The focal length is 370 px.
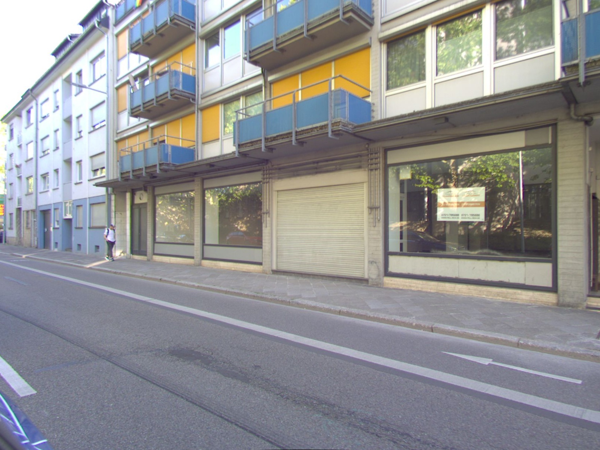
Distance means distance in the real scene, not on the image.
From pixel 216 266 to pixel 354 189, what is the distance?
6550 mm

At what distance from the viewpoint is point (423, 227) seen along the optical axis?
19.1 m

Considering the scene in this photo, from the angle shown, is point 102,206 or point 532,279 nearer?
point 532,279

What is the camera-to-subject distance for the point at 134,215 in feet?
61.3

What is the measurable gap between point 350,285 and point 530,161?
200 inches

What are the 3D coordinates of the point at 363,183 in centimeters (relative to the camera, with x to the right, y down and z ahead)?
(165, -106, 968)

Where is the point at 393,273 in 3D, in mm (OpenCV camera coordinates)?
(2265, 1149, 9046)

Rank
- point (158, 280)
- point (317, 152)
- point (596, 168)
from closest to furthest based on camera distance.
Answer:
point (596, 168), point (317, 152), point (158, 280)

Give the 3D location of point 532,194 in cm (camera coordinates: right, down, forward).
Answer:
(1087, -140, 1731)

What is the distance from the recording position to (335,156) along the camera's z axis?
33.6ft

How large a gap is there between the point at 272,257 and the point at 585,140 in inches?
328

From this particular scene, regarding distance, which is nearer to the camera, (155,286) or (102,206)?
(155,286)

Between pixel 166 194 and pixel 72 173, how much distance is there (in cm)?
1225

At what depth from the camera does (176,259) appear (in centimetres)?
1584

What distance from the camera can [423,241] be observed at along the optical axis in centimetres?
1912

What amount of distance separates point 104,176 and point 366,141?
17.2 meters

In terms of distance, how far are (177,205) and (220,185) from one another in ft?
17.5

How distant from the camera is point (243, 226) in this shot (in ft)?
69.4

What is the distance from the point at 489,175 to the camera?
1348 cm

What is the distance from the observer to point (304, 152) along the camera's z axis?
1070cm

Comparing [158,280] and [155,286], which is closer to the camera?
[155,286]

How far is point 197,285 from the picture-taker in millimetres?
10458

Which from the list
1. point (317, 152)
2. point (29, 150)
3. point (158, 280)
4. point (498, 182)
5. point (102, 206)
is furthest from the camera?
point (29, 150)
